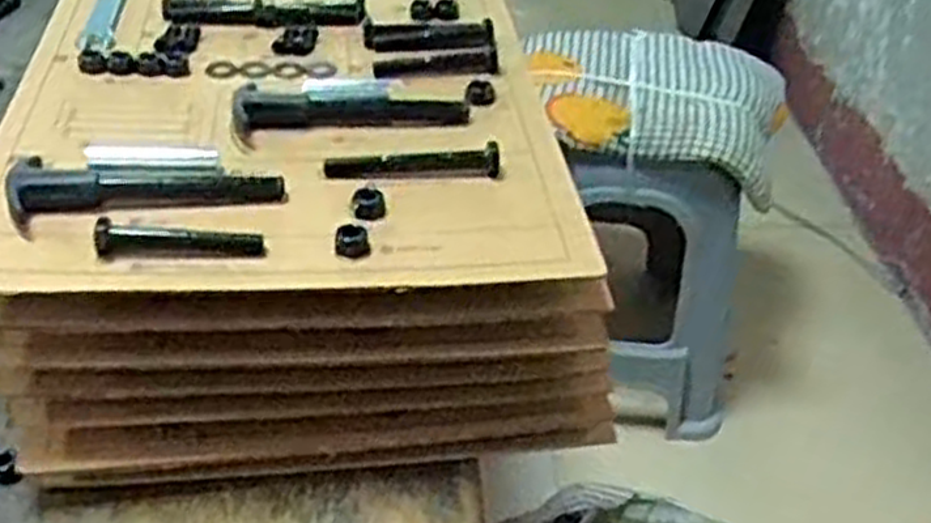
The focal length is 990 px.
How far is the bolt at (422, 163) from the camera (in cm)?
50.4
